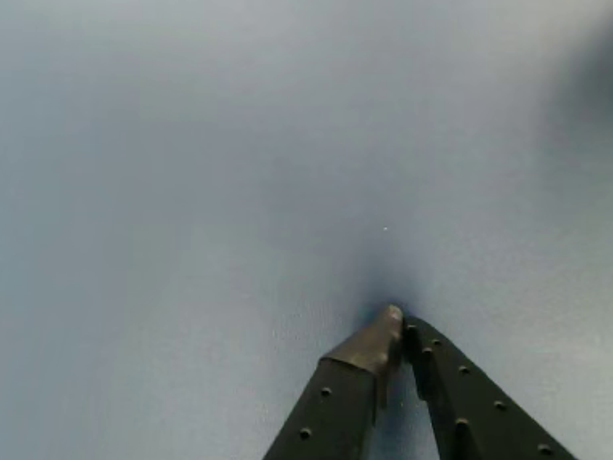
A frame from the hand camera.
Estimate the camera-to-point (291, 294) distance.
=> About 11.9 centimetres
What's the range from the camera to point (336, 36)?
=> About 11.9 centimetres
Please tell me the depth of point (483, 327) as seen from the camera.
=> About 11.1 centimetres
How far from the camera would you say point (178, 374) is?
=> About 12.3 centimetres
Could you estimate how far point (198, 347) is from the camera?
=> About 12.2 centimetres
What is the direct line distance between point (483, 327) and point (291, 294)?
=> About 5.5 centimetres
